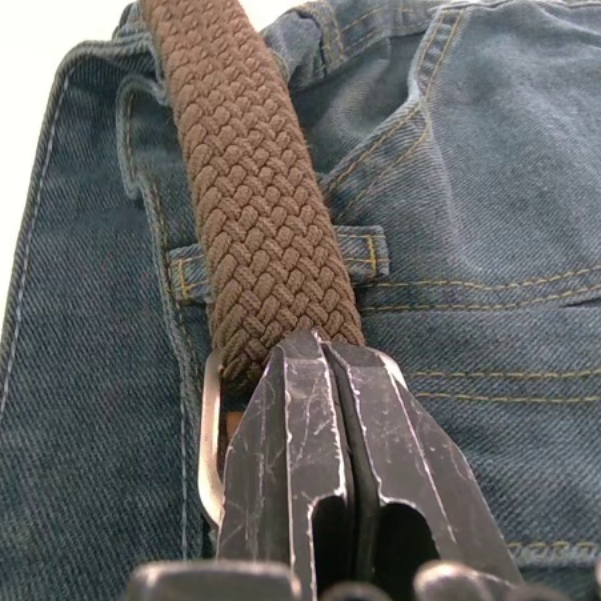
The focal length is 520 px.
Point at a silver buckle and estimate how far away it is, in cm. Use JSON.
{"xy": [209, 433], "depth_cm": 9.5}
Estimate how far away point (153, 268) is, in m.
0.13
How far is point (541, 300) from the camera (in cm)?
12.9
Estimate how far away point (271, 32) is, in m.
0.16
